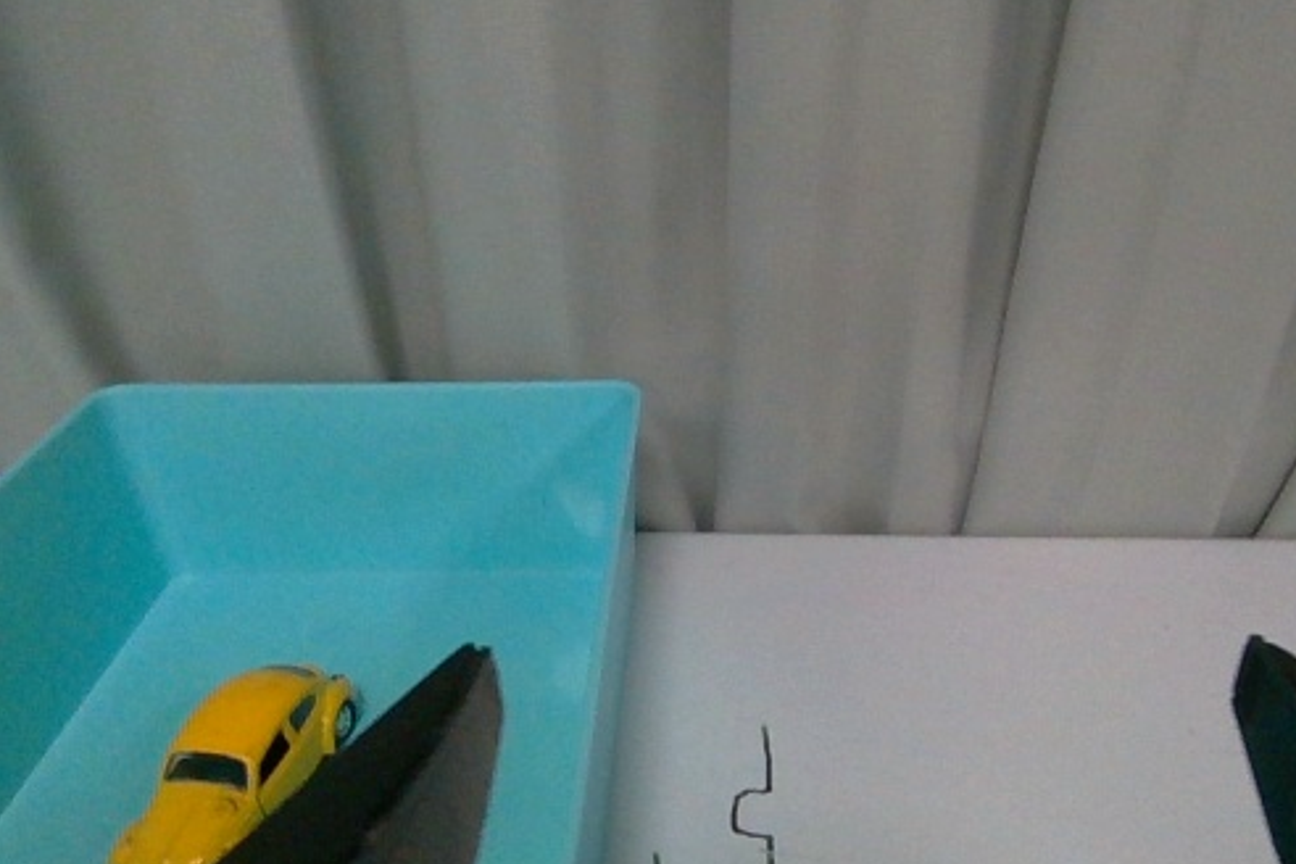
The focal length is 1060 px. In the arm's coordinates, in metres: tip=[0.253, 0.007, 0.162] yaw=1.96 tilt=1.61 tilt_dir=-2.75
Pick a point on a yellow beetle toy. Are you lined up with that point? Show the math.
Yellow beetle toy: pixel (230, 783)
Spot straight below the gripper: below the image
Offset right in the image ≈ -0.183 m
Offset up in the image ≈ 0.181 m
Image right, in the arm's axes = (cos(yaw), sin(yaw)) = (cos(1.96), sin(1.96)) = (-0.379, 0.925)
Image up, in the arm's axes = (-sin(yaw), cos(yaw)) = (-0.925, -0.379)
Move = offset right × image right + offset up × image up = -0.183 × (-0.379, 0.925) + 0.181 × (-0.925, -0.379) = (-0.098, -0.238) m
New position = tip + move = (0.253, 0.007) + (-0.098, -0.238) = (0.155, -0.231) m
Length of the move = √((-0.098)² + (-0.238)²) = 0.257 m
Lined up (within 0.02 m)? 0.257 ≥ 0.02, so no
